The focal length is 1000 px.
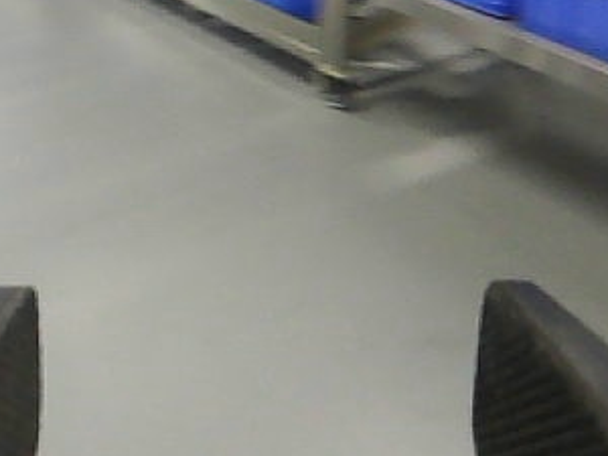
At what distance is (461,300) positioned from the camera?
193.3 centimetres

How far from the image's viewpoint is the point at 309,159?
2.370 m

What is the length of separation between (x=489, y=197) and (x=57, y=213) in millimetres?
945

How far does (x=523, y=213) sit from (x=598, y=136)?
0.468 meters

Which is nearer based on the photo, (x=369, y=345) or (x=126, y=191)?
(x=369, y=345)

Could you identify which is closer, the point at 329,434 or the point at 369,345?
the point at 329,434

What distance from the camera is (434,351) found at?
5.910 feet

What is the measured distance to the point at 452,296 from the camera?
76.53 inches

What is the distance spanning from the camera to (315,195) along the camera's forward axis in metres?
2.229

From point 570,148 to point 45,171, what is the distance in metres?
1.260

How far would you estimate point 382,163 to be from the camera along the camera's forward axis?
2374 mm

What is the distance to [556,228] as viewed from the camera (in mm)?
2178

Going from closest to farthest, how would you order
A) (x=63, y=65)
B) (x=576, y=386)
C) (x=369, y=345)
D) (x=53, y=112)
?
1. (x=576, y=386)
2. (x=369, y=345)
3. (x=53, y=112)
4. (x=63, y=65)

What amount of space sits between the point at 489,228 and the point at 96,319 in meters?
0.855

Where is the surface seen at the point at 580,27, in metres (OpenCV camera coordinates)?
(0.540, -0.392, 1.958)

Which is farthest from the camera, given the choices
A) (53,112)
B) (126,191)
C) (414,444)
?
(53,112)

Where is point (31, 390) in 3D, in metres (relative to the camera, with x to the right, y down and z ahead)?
(-0.031, 0.018, 0.116)

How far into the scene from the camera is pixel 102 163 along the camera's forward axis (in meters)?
2.291

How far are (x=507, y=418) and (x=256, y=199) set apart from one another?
2089 mm

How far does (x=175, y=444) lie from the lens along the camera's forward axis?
5.161ft

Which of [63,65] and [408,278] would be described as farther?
[63,65]

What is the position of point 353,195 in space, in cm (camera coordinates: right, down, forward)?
(11.1, -7.2, 224.0)

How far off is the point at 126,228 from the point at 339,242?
43.7 centimetres
